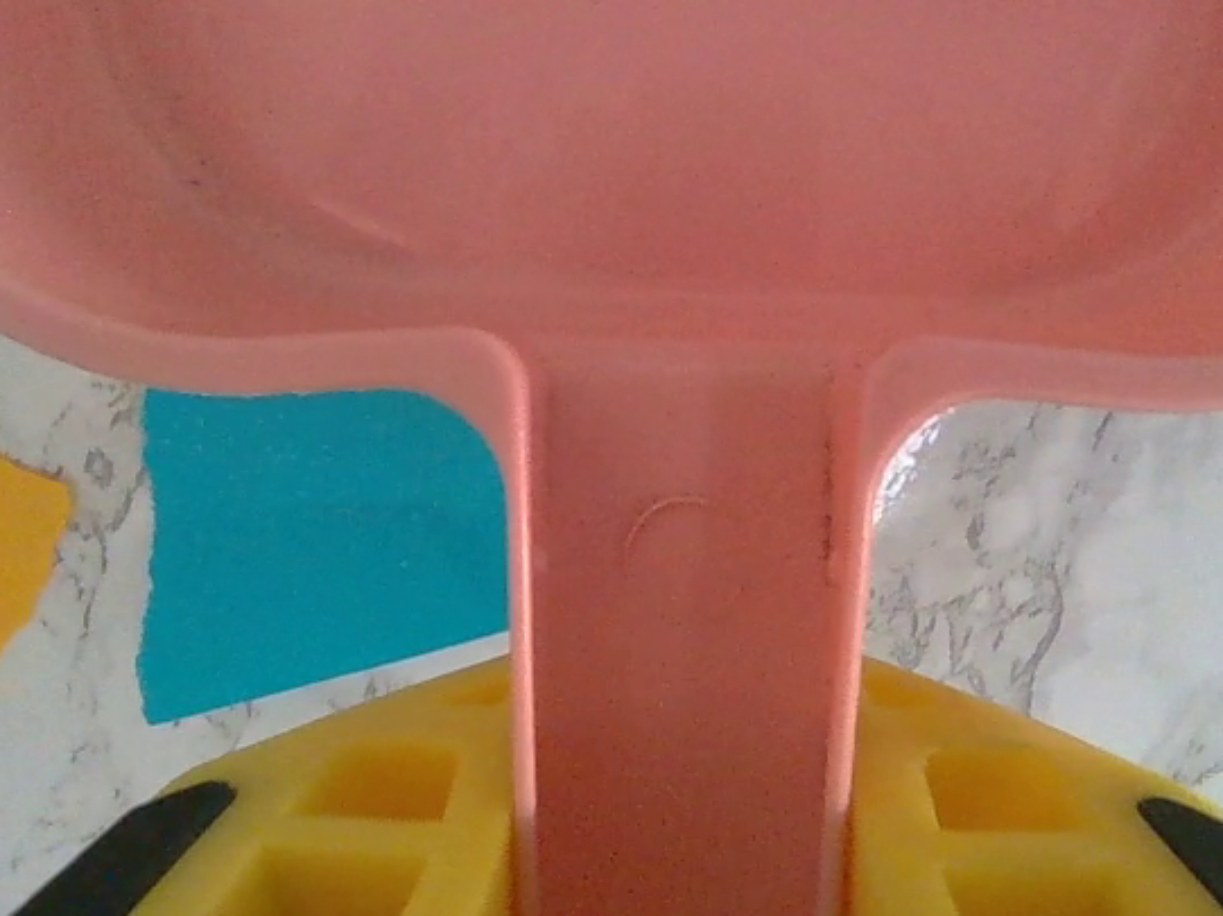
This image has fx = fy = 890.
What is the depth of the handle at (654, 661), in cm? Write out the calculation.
True size ≈ 2.3 cm
Endpoints: (516, 655), (857, 672)
Size in the image = √((857 − 516)² + (672 − 655)²) = 341 px
Depth = focal length × true size ÷ size in the image = 890 × 2.3 ÷ 341 = 6.0 cm
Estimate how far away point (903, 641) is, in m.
0.142
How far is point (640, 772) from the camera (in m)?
0.060
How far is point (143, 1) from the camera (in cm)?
9.6
